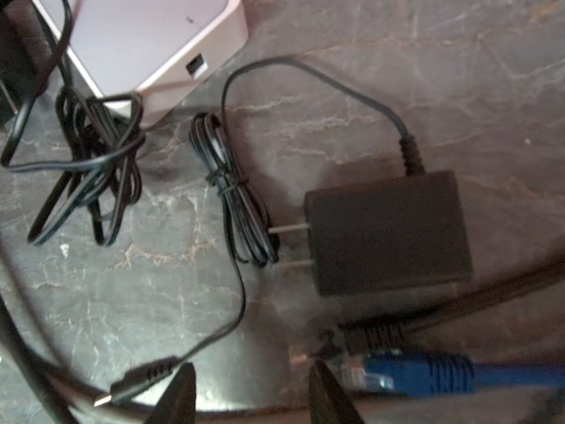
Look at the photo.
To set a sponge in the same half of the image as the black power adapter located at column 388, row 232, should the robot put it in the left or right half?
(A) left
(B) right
(B) right
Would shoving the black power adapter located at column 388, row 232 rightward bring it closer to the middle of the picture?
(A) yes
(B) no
(B) no
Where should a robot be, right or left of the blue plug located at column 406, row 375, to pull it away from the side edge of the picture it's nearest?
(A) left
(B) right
(A) left
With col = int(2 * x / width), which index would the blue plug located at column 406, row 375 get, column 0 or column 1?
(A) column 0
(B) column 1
(B) column 1
